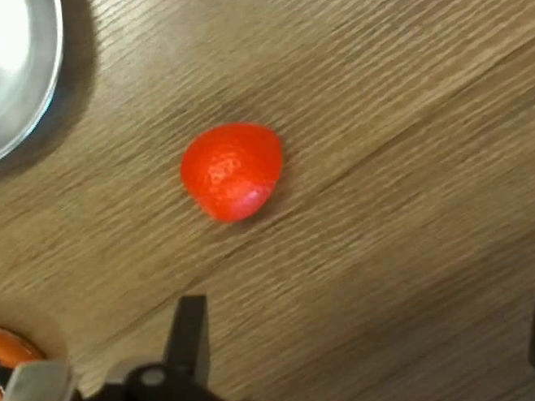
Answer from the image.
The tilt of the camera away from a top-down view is 9 deg.
